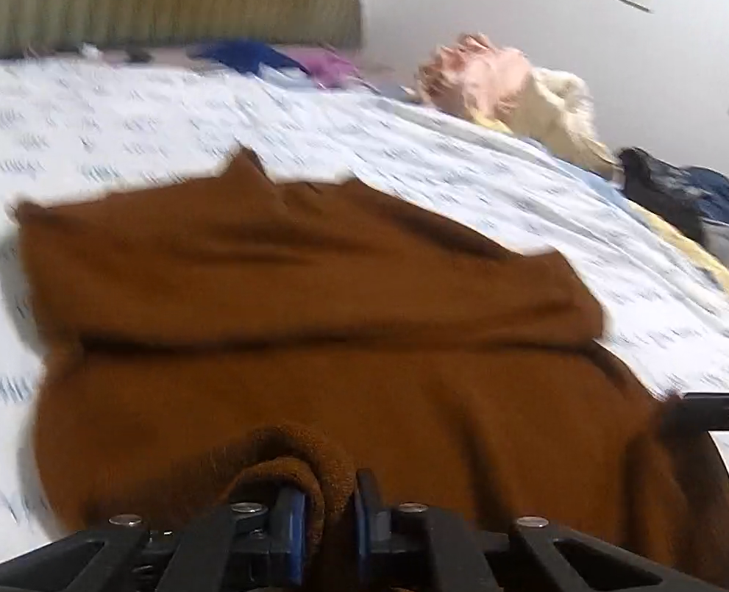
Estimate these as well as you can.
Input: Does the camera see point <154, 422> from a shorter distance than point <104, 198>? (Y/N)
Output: Y
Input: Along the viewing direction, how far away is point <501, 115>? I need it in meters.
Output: 1.255
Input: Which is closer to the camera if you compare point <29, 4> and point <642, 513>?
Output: point <642, 513>
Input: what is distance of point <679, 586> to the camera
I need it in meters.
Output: 0.062
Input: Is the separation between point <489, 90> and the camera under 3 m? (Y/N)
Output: Y
